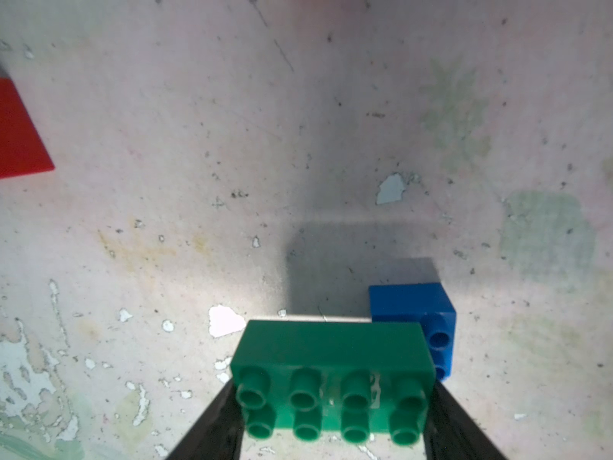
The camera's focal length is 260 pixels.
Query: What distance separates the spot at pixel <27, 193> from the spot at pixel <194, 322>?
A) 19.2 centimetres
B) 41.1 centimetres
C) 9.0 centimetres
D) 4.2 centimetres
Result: C) 9.0 centimetres
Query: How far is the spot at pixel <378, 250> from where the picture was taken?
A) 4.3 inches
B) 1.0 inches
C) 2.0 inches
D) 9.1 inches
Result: A) 4.3 inches
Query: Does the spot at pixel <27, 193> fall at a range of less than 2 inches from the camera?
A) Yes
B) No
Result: B) No
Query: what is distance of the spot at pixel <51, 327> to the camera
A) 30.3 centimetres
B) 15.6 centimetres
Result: B) 15.6 centimetres
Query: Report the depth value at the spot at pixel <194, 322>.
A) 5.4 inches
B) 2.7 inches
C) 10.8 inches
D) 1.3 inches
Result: A) 5.4 inches
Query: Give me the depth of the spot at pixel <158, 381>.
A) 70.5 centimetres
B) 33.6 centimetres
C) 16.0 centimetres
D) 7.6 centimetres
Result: C) 16.0 centimetres
